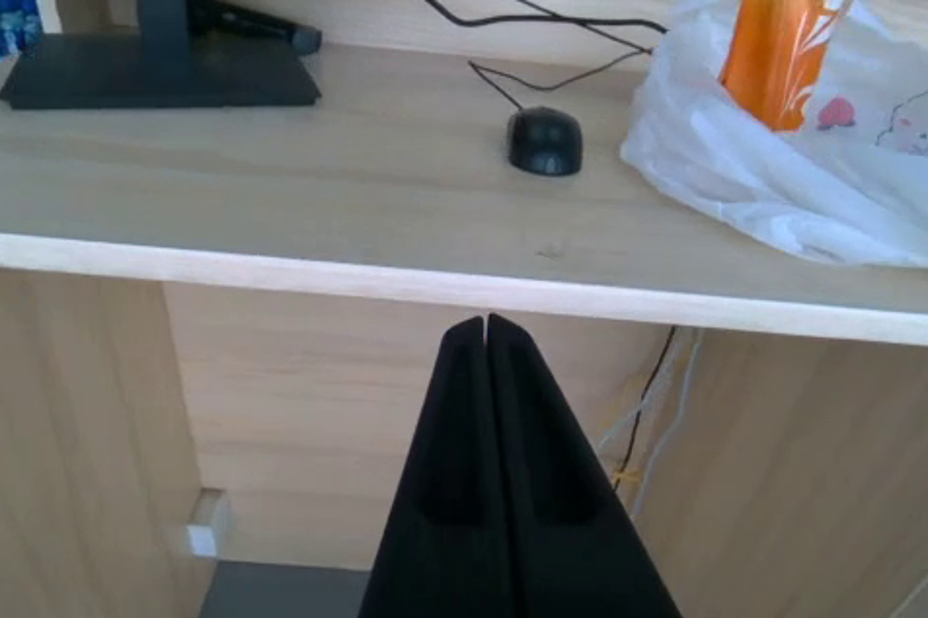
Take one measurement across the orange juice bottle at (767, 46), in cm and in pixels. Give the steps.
Physical size ≈ 5.3 cm
Edge pixels: (736, 33), (819, 67)
Apparent size = √((819 − 736)² + (67 − 33)²) = 90 px
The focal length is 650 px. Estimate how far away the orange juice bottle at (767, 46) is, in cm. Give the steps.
Distance from the camera = focal length × physical size / apparent size = 650 × 5.3 / 90 = 38.3 cm
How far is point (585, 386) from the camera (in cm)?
92.7
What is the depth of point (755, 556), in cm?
68.4
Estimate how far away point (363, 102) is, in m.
0.519
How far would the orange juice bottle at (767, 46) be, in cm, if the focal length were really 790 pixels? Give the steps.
Distance from the camera = focal length × physical size / apparent size = 790 × 5.3 / 90 = 46.5 cm
